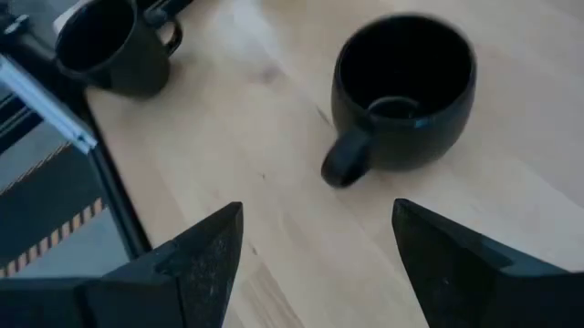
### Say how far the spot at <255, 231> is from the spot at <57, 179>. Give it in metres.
0.297 m

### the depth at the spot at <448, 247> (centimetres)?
7.5 cm

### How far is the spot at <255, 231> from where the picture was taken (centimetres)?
29.4 cm

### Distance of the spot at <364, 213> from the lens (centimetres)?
27.1 cm

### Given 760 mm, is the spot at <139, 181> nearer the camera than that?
yes

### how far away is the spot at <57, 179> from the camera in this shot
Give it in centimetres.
39.2 cm

